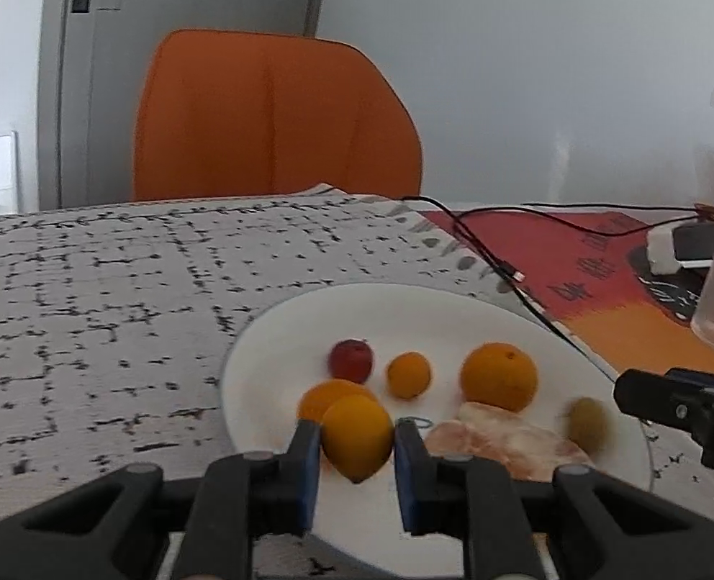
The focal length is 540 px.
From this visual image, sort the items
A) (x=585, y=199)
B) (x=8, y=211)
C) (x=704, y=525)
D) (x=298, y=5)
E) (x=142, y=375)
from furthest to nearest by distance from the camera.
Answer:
(x=298, y=5), (x=8, y=211), (x=585, y=199), (x=142, y=375), (x=704, y=525)

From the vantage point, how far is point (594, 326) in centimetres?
42.9

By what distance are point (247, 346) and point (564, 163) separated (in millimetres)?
867

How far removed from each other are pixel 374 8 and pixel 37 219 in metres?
1.264

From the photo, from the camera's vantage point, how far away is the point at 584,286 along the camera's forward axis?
50.4 centimetres

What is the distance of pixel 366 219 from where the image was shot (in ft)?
1.649

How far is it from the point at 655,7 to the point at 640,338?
64.7 cm

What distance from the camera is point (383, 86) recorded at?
0.843 meters

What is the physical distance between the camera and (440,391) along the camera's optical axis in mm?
292

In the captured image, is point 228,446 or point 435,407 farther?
point 435,407

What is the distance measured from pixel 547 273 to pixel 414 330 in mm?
255

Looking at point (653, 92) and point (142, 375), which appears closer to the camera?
point (142, 375)

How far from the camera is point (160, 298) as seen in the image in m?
0.329

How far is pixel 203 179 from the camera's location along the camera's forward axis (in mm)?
679

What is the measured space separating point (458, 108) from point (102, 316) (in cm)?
104.3

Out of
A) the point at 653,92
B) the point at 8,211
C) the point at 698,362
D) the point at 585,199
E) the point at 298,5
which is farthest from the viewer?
the point at 298,5

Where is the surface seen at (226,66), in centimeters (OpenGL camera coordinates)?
(-18.7, 32.1, -70.7)

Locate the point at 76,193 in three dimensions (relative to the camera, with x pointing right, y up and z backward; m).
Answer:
(-0.879, 0.307, -1.501)

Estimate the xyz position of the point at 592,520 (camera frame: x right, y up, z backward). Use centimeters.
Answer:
(3.7, -3.6, -7.2)

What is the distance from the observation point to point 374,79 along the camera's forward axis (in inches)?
33.08

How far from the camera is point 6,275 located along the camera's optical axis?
0.315m

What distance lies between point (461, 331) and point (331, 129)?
590mm

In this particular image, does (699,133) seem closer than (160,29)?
Yes
